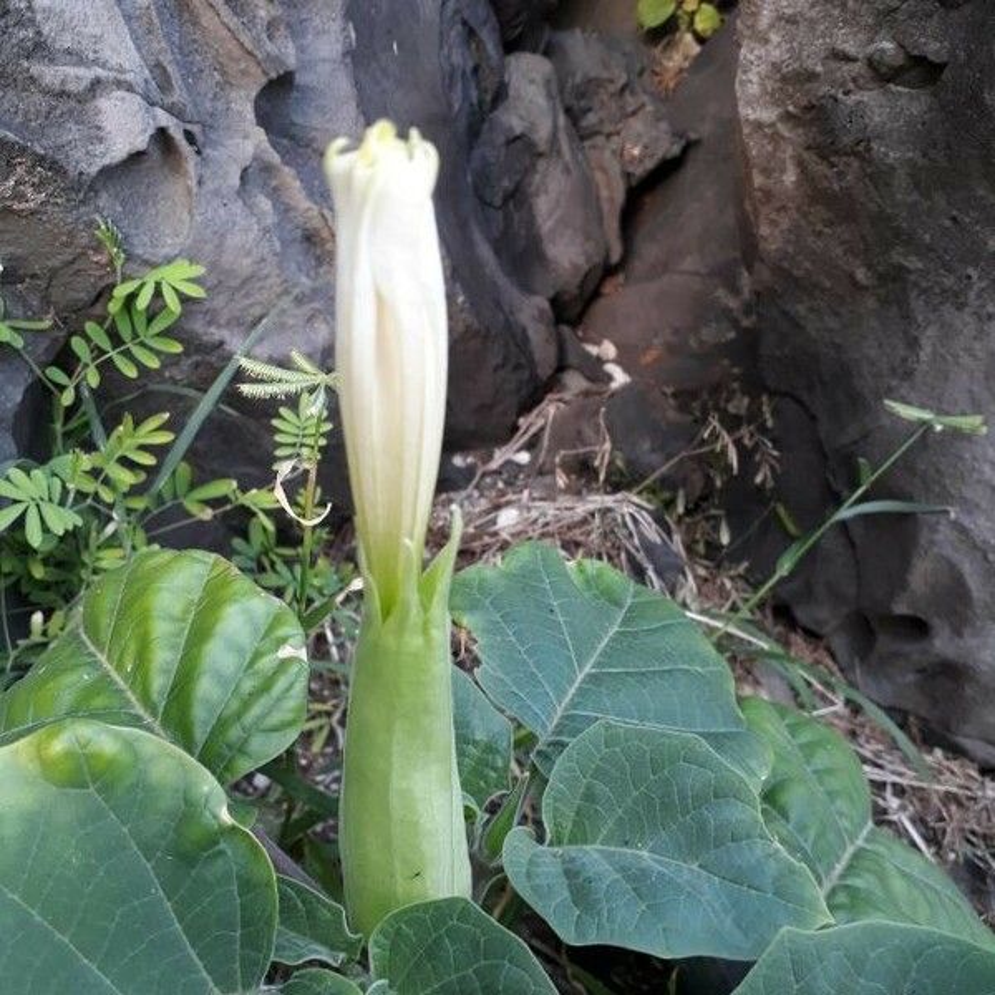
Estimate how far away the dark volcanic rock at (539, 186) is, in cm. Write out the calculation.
Opposite edges: (506, 57), (576, 316)
Real size: about 15.0 cm
Size in the image = sqrt((576 - 506)^2 + (316 - 57)^2) = 268 px
Focal length: about 1080 px
Distance = focal length * real size / size in the image = 1080 * 15.0 / 268 = 60.4 cm
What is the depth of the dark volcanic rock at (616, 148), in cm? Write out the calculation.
Opposite edges: (553, 33), (619, 262)
Real size: about 14.1 cm
Size in the image = sqrt((619 - 553)^2 + (262 - 33)^2) = 238 px
Distance = focal length * real size / size in the image = 1080 * 14.1 / 238 = 64.0 cm
